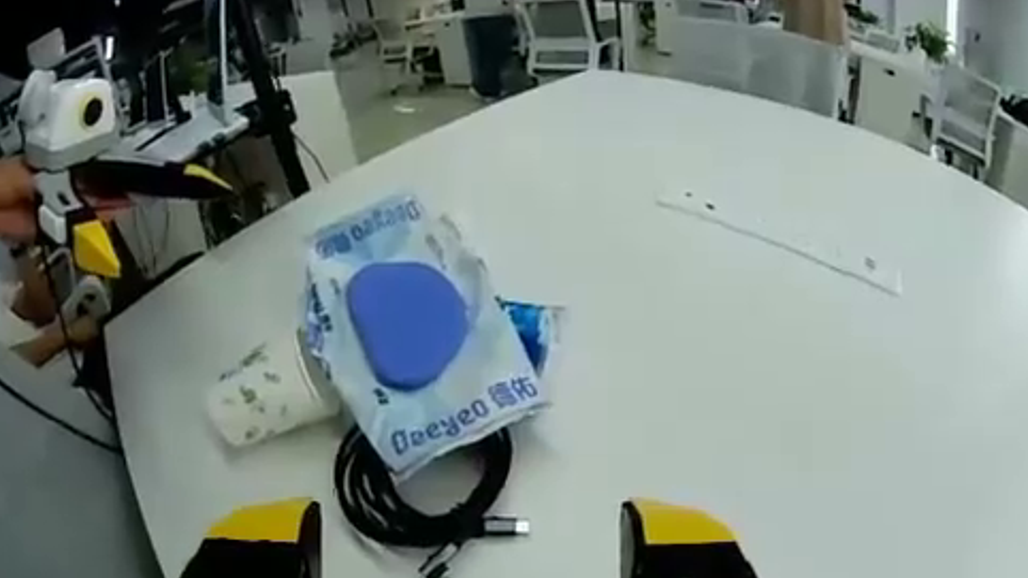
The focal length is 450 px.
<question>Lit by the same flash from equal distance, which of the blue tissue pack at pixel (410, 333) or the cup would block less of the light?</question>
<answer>The cup</answer>
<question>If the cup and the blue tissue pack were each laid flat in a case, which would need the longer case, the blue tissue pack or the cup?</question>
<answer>The blue tissue pack</answer>
